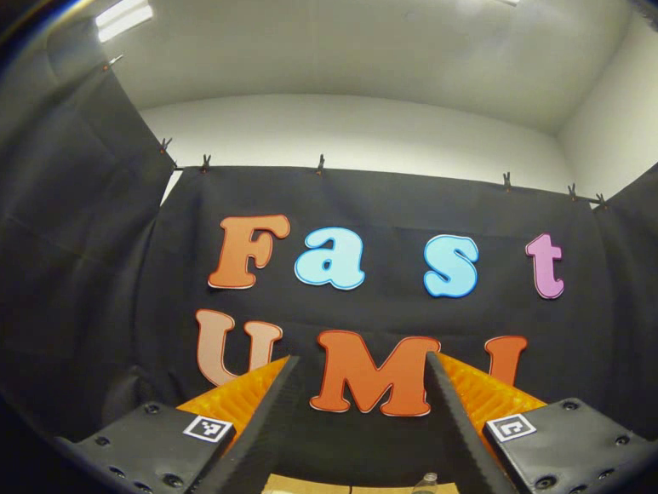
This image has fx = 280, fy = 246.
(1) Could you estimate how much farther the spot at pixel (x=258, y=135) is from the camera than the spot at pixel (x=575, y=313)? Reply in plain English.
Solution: Estimated 72.4 cm.
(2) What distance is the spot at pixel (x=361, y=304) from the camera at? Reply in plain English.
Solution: Estimated at 65.0 cm.
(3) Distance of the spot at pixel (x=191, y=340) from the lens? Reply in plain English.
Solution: The camera is 68.8 cm from the spot at pixel (x=191, y=340).
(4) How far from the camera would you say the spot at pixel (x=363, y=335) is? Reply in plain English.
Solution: It's about 61.3 cm away.
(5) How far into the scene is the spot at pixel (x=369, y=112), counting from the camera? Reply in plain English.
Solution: Approximately 132.9 cm.
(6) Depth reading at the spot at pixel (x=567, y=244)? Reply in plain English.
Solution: Around 63.7 cm.
